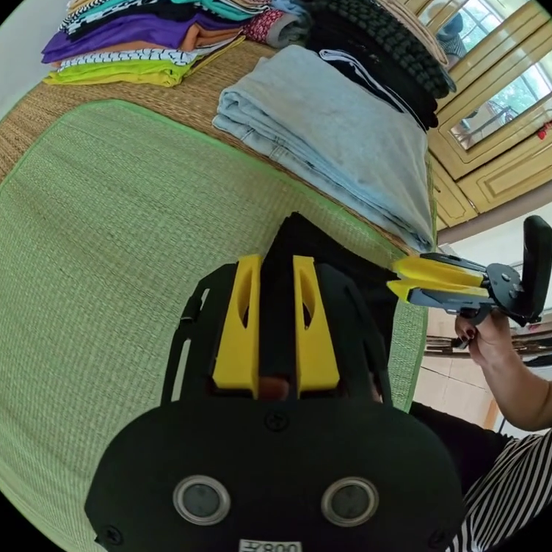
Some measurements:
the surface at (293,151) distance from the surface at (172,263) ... 9.3 inches
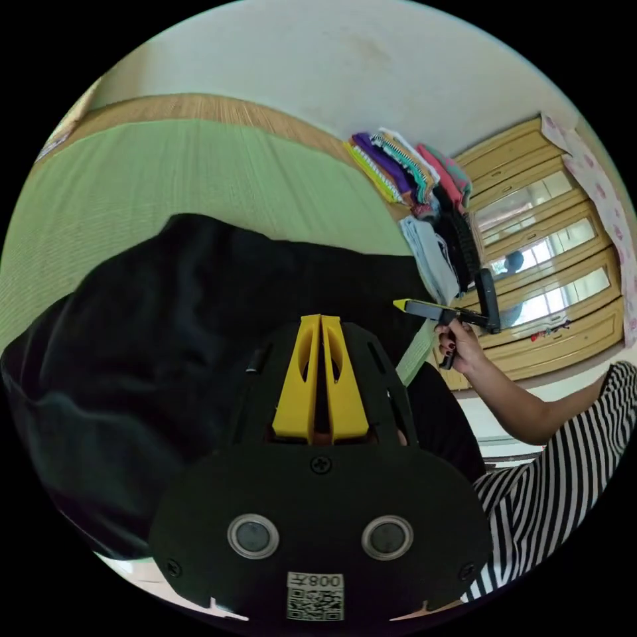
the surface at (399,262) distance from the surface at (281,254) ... 17.6 inches
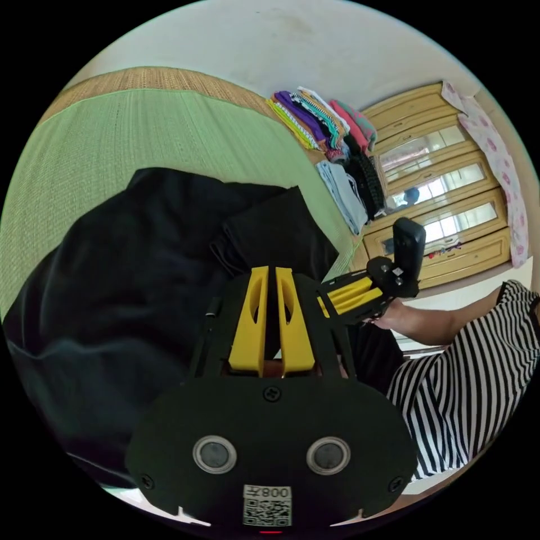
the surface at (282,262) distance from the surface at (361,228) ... 32.2 inches
